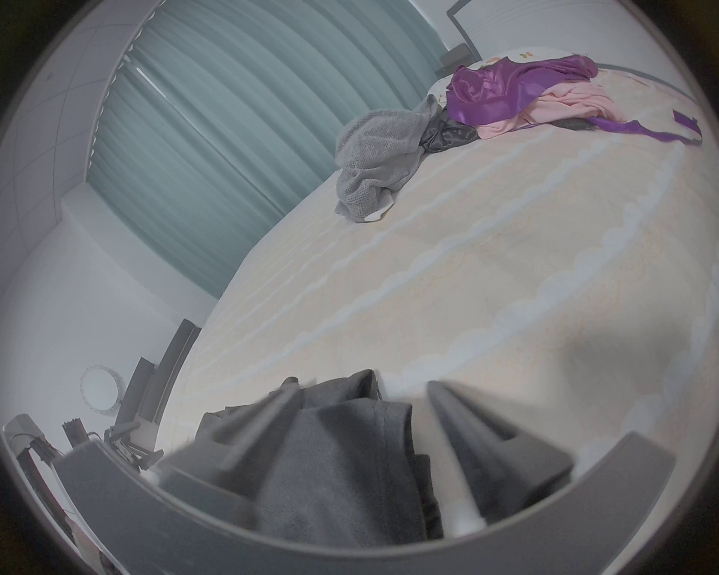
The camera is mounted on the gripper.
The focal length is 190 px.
Give me the range from the camera to pixel (272, 262). Roughly is fine. About 509mm.
In the actual world, pixel (231, 277) is how far from pixel (215, 249)? Roughly is fine. Looks like 377mm.
which one is more distant pixel (231, 277) or pixel (215, 249) Looks like pixel (231, 277).
I'd like the distance from the camera to pixel (506, 379). Roughly is fine. Looks like 71mm.
What's the depth to pixel (475, 148)? Roughly is fine. I'd estimate 210mm.
How far into the scene is pixel (449, 456), counting from the camera? Roughly is fine. The camera is 65mm from pixel (449, 456).
How far apart are pixel (272, 262) and pixel (400, 288) in real space, point to point? Roughly is fine. It comes to 456mm.
distance camera pixel (400, 288)
Roughly is fine. I'd say 149mm.
